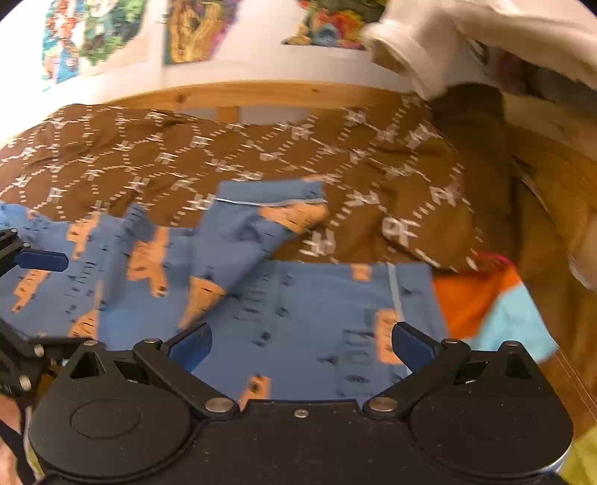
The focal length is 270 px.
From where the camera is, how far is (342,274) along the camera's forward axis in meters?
0.241

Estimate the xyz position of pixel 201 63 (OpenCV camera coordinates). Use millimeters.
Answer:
(-224, -426, 486)

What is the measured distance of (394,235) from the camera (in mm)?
234

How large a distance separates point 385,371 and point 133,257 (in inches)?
10.18

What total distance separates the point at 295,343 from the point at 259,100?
463mm

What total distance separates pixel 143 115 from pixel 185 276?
411mm

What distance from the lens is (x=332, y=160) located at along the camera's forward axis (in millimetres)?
369

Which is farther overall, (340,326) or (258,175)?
(258,175)

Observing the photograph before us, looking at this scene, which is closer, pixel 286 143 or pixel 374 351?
pixel 374 351

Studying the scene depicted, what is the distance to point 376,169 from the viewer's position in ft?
1.023

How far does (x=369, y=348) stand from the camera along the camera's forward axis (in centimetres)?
17.7

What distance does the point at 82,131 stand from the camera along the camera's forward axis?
377 mm

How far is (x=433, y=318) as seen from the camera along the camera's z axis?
0.178m

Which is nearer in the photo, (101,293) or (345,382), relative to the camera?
(345,382)

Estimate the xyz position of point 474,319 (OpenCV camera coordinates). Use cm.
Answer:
(11.8, 4.4, 16.5)

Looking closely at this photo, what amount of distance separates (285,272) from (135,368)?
0.187 m

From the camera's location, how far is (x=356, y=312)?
20.4 cm

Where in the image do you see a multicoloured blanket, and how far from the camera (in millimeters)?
(496, 298), 155 millimeters
